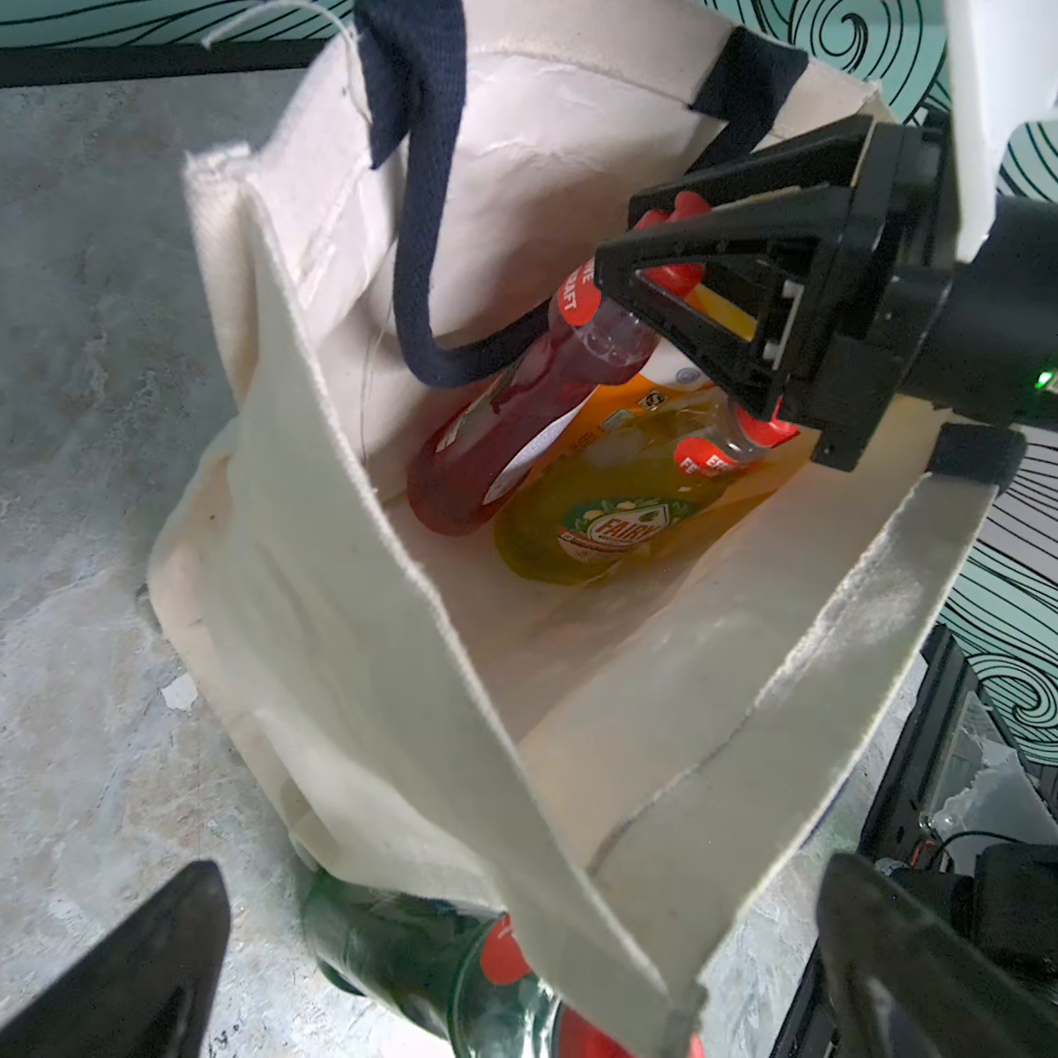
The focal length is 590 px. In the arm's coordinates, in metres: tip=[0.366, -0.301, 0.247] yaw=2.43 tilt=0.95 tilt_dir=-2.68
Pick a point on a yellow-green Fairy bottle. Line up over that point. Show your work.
Yellow-green Fairy bottle: at (609, 522)
Spot straight below the gripper: (296, 824)
Offset right in the picture ≈ 0.131 m
Offset up in the picture ≈ 0.138 m
Picture right, in the arm's axes = (cos(yaw), sin(yaw)) = (cos(2.43), sin(2.43)) = (-0.757, 0.653)
Picture up, in the arm's axes = (-sin(yaw), cos(yaw)) = (-0.653, -0.757)
Move = offset right × picture right + offset up × picture up = 0.131 × (-0.757, 0.653) + 0.138 × (-0.653, -0.757) = (-0.189, -0.019) m
Goal = tip + move = (0.366, -0.301) + (-0.189, -0.019) = (0.177, -0.320) m
Length of the move = √((-0.189)² + (-0.019)²) = 0.190 m
Lined up already (within 0.02 m)? 0.190 ≥ 0.02, so no
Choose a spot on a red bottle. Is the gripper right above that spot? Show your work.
Red bottle: at (490, 447)
Spot straight below the gripper: (296, 824)
Offset right in the picture ≈ 0.056 m
Offset up in the picture ≈ 0.158 m
Picture right, in the arm's axes = (cos(yaw), sin(yaw)) = (cos(2.43), sin(2.43)) = (-0.757, 0.653)
Picture up, in the arm's axes = (-sin(yaw), cos(yaw)) = (-0.653, -0.757)
Move = offset right × picture right + offset up × picture up = 0.056 × (-0.757, 0.653) + 0.158 × (-0.653, -0.757) = (-0.146, -0.083) m
Goal = tip + move = (0.366, -0.301) + (-0.146, -0.083) = (0.220, -0.384) m
Length of the move = √((-0.146)² + (-0.083)²) = 0.168 m
Lined up (within 0.02 m)? 0.168 ≥ 0.02, so no
